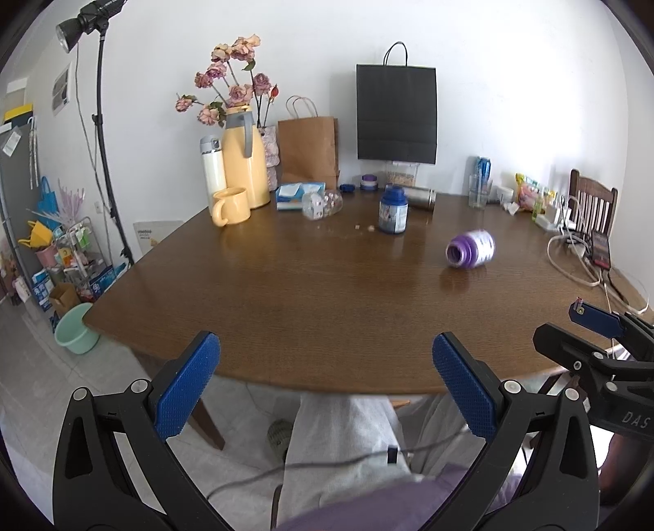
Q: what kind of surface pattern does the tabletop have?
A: fine wood grain
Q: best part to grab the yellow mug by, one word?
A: handle
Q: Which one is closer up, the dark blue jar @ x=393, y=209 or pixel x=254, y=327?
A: pixel x=254, y=327
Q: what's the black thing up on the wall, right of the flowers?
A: a black paper shopping bag
